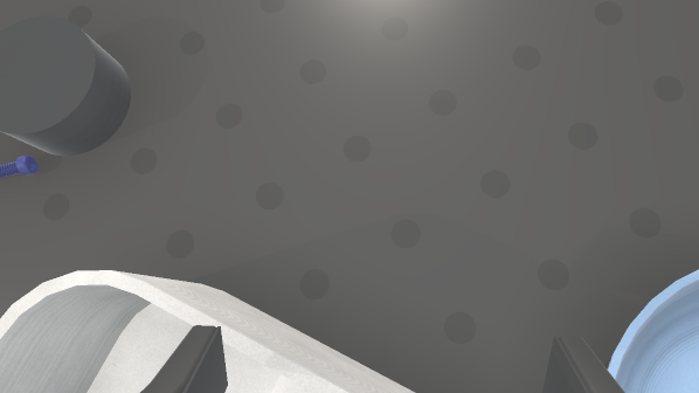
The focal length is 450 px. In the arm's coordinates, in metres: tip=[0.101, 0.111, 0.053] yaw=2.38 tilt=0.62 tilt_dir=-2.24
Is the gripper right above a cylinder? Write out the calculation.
Cylinder: at (57, 87)
Spot straight below the gripper: (391, 342)
Error right in the image ~ -0.151 m
Error up in the image ~ 0.106 m
Image right, in the arm's axes = (cos(yaw), sin(yaw)) = (cos(2.38), sin(2.38)) = (-0.724, 0.690)
Image up, in the arm's axes = (-sin(yaw), cos(yaw)) = (-0.690, -0.724)
Move = error right * image right + error up * image up = -0.151 * (-0.724, 0.690) + 0.106 * (-0.690, -0.724) = (0.036, -0.181) m
Goal = tip + move = (0.101, 0.111) + (0.036, -0.181) = (0.137, -0.070) m
Length of the move = sqrt(0.036**2 + (-0.181)**2) = 0.185 m
Lined up (within 0.02 m)? 0.185 >= 0.02, so no
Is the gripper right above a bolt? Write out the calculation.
Bolt: at (18, 167)
Spot straight below the gripper: (391, 342)
Error right in the image ~ -0.180 m
Error up in the image ~ 0.074 m
Image right, in the arm's axes = (cos(yaw), sin(yaw)) = (cos(2.38), sin(2.38)) = (-0.724, 0.690)
Image up, in the arm's axes = (-sin(yaw), cos(yaw)) = (-0.690, -0.724)
Move = error right * image right + error up * image up = -0.180 * (-0.724, 0.690) + 0.074 * (-0.690, -0.724) = (0.079, -0.178) m
Goal = tip + move = (0.101, 0.111) + (0.079, -0.178) = (0.180, -0.067) m
Length of the move = sqrt(0.079**2 + (-0.178)**2) = 0.195 m
Lined up (within 0.02 m)? 0.195 >= 0.02, so no
